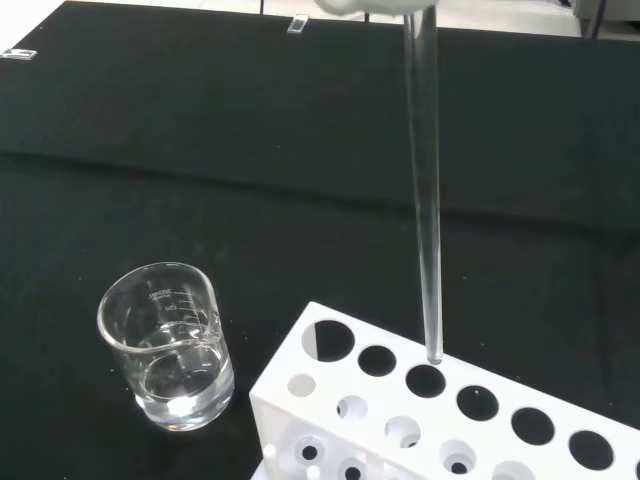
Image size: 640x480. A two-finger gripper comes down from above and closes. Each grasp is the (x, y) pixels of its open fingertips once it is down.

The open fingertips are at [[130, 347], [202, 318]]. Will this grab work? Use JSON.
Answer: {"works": false, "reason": "too_narrow"}

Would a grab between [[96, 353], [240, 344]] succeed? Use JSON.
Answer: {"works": true}

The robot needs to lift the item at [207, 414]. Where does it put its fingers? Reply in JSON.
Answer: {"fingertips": [[94, 361], [234, 305]]}

